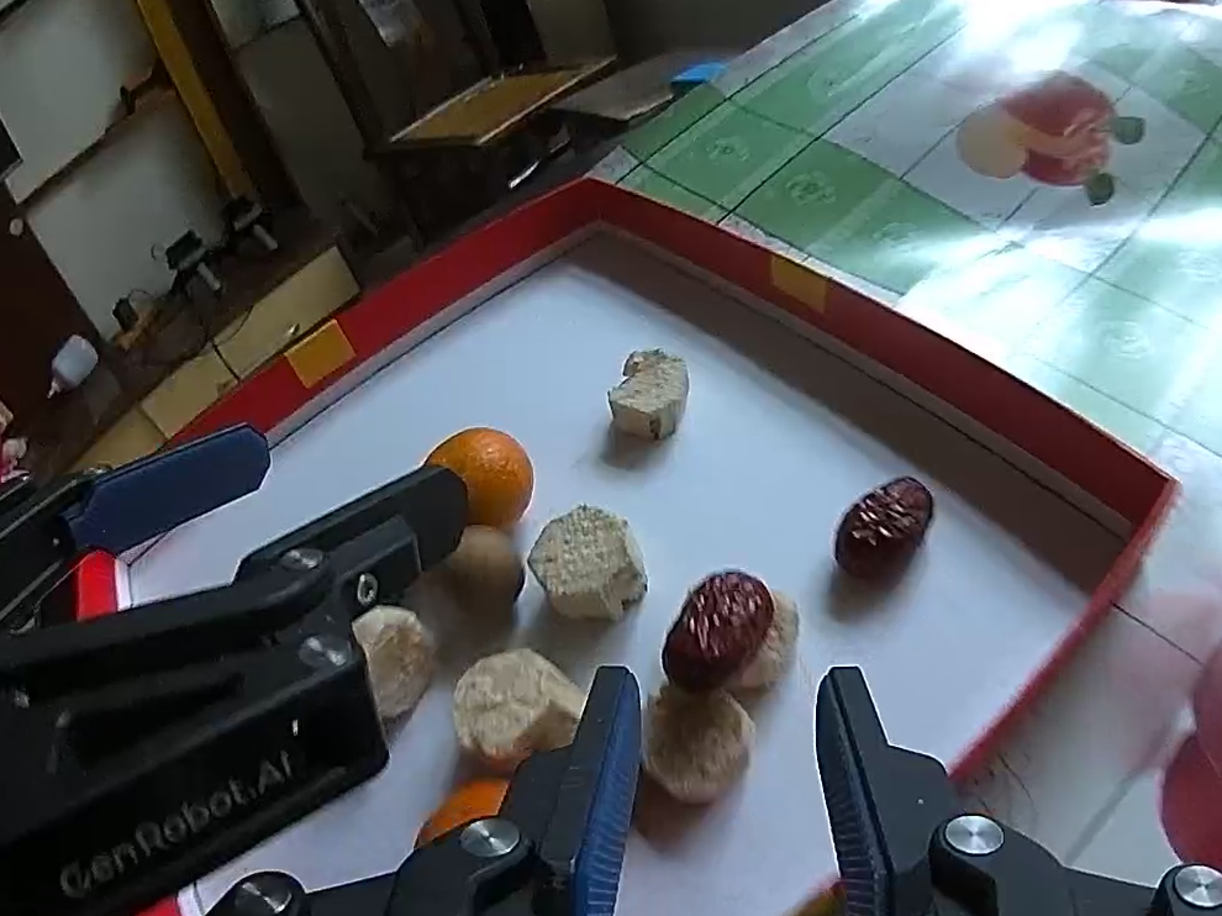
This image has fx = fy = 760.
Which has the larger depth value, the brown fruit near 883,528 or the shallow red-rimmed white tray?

the shallow red-rimmed white tray

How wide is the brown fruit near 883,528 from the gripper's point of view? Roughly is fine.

about 2 centimeters

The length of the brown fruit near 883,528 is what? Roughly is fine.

about 3 centimeters

